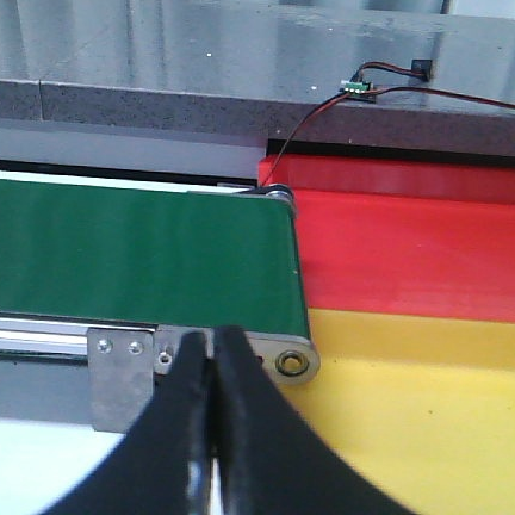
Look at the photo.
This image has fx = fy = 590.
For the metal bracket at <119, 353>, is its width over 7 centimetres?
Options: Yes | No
No
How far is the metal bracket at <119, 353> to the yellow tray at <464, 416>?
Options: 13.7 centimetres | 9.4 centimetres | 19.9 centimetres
19.9 centimetres
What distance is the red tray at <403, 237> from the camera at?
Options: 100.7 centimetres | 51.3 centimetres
51.3 centimetres
